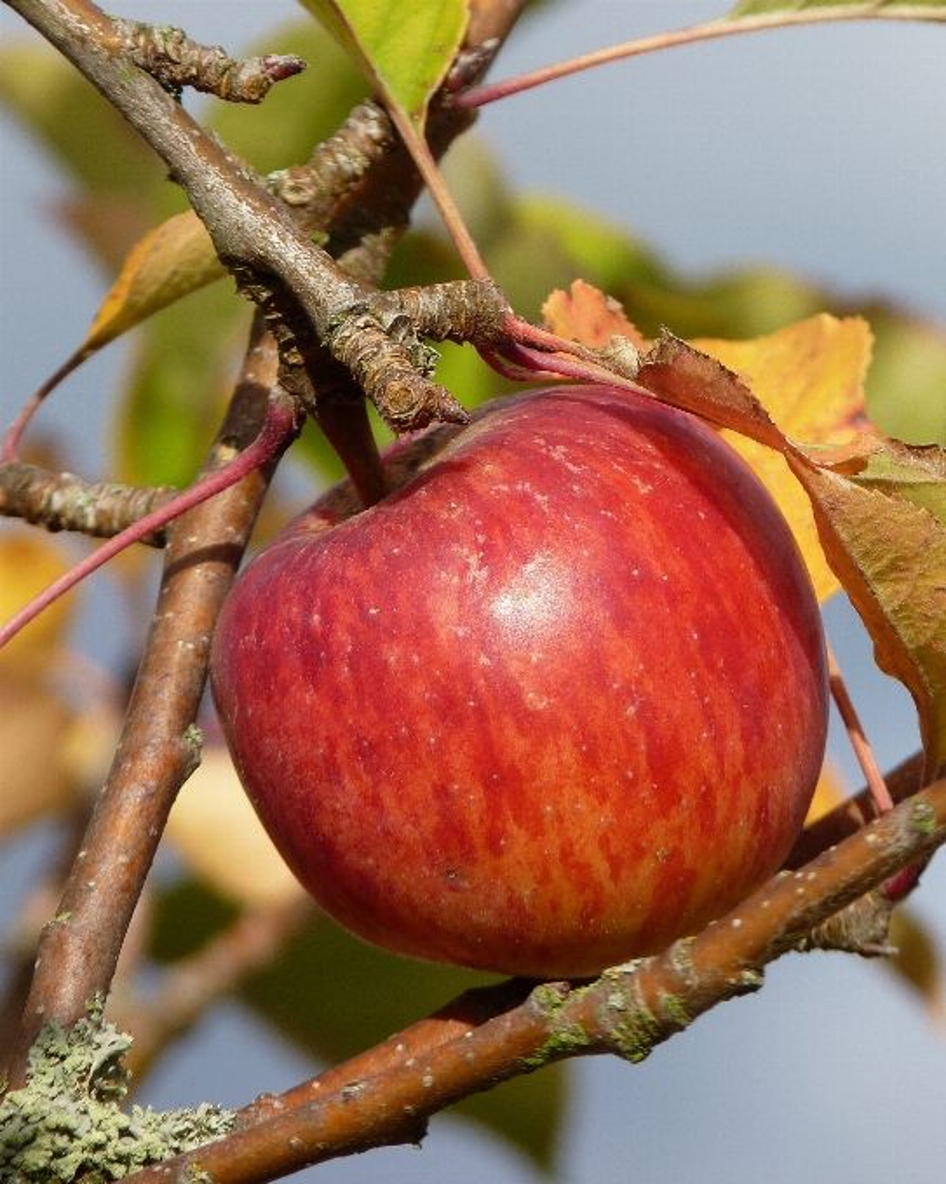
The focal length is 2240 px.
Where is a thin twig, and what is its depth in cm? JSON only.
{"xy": [858, 737], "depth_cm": 26.2}
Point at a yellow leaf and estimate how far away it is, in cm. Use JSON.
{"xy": [804, 408], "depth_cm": 29.2}
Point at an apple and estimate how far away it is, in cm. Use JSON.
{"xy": [532, 690], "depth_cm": 22.7}
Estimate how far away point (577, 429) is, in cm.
24.4
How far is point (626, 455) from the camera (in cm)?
24.1
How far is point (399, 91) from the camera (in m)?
0.279
